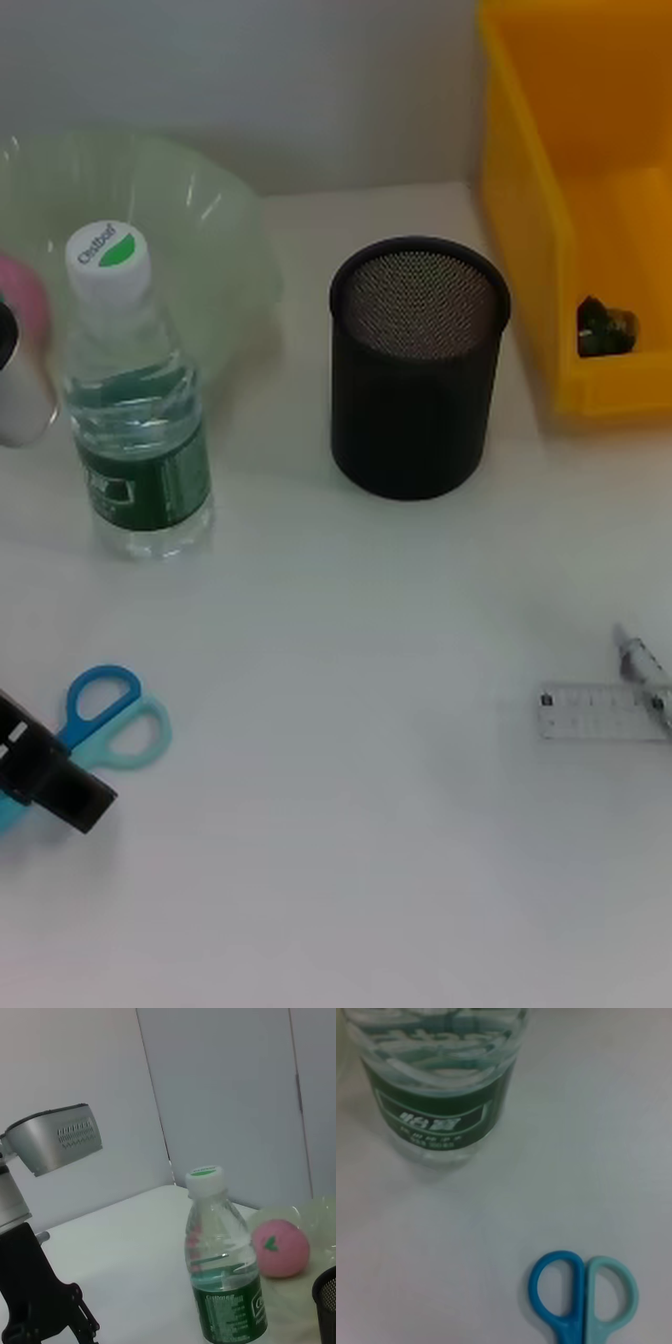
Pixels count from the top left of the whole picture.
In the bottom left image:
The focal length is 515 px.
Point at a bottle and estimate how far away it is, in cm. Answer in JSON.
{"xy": [225, 1281], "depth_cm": 42.4}
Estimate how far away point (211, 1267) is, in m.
0.423
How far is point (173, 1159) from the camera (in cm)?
98.8
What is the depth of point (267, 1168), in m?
0.735
